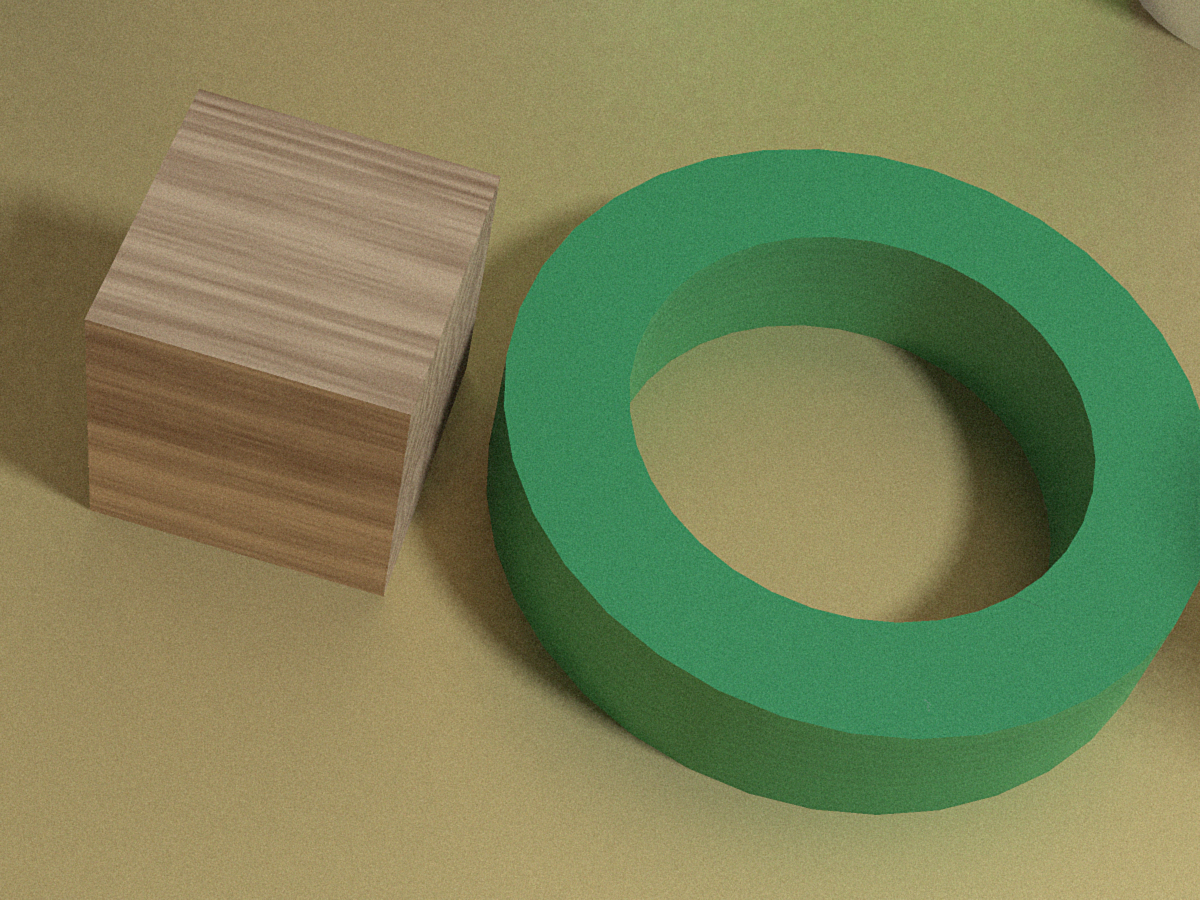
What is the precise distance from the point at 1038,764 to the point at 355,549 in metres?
0.11

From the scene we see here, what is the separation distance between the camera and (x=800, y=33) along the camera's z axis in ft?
1.56

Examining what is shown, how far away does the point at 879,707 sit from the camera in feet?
1.18

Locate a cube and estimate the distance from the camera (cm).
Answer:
(284,340), 35.1 cm

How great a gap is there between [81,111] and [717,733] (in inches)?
6.51

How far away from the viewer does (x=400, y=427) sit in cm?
35.0

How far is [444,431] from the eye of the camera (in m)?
0.41

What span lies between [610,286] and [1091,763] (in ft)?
0.35

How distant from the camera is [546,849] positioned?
0.36 m

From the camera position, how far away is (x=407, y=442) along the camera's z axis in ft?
1.16

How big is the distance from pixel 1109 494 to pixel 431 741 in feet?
0.38

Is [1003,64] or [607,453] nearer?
[607,453]

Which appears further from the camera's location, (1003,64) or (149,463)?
(1003,64)

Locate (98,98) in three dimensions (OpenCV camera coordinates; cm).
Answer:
(-9.0, -6.3, 43.8)

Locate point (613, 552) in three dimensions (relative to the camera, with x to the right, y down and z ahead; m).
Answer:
(0.002, 0.015, 0.368)

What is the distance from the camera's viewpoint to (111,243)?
419 mm

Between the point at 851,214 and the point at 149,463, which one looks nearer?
the point at 149,463

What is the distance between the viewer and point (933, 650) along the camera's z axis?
1.203 ft
